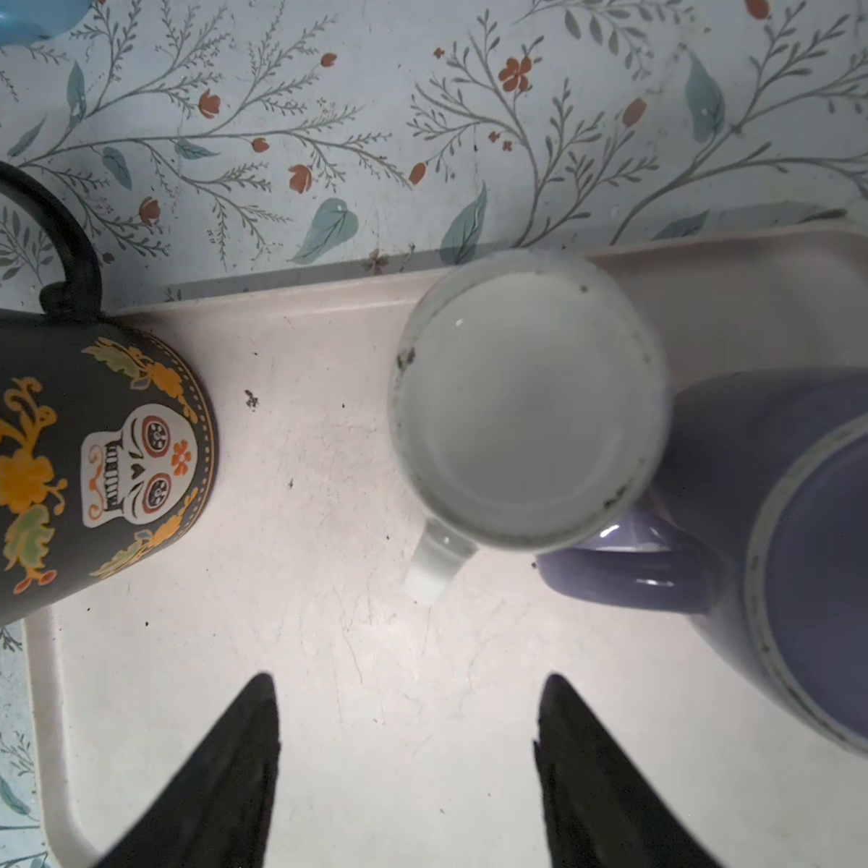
Prompt: Does the white mug lie to the right of the gripper in the frame? Write 1 for yes and 0 for no.
Response: 1

Prompt: For the gripper to move toward the white mug, is the correct image-space direction up or down?
Response: Up.

